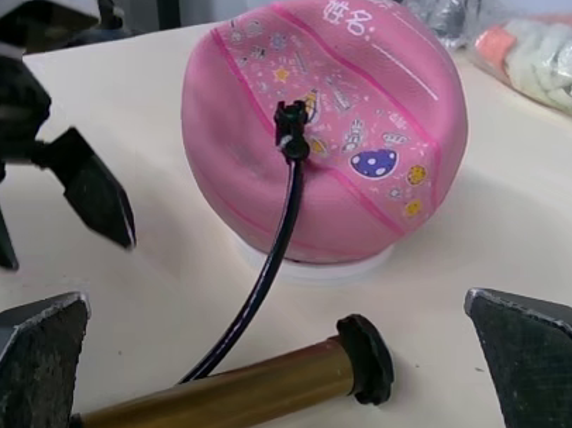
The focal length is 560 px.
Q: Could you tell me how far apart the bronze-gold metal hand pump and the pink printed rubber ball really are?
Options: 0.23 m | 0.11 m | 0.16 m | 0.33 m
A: 0.16 m
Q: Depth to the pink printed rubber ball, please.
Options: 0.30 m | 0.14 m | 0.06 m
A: 0.30 m
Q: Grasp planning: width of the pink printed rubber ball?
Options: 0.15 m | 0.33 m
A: 0.15 m
